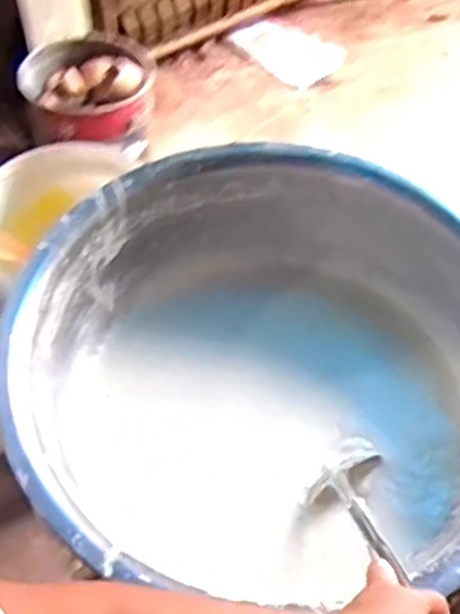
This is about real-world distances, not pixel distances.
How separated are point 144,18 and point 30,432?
1809 mm

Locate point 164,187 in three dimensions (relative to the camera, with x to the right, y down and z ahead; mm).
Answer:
(-75, -138, 907)

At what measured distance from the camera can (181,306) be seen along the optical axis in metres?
0.96

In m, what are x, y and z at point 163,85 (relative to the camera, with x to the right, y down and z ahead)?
(-0.200, -0.672, 2.413)

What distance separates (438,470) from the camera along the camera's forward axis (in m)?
0.83

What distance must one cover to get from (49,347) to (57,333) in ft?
0.08

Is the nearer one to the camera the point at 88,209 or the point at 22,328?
the point at 22,328

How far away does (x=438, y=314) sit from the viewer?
34.19 inches

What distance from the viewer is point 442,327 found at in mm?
870

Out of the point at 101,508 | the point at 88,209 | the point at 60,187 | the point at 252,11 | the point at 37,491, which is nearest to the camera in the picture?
the point at 37,491

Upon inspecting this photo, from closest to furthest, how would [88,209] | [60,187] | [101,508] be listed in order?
1. [101,508]
2. [88,209]
3. [60,187]

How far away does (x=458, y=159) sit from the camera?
232.0cm

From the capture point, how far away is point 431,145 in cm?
232.9

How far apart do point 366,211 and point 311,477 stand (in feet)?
1.08

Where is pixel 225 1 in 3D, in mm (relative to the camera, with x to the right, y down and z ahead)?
(-10, -918, 2391)

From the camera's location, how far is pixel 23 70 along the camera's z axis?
6.246ft

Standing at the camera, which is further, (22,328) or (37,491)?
(22,328)

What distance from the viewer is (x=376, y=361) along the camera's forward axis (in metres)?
0.91

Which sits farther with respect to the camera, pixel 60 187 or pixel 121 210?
pixel 60 187

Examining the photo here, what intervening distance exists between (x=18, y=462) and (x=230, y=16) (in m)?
2.05

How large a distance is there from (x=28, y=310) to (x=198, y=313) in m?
0.23

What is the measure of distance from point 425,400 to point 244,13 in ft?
6.24

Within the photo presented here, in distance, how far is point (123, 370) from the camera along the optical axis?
0.91 meters
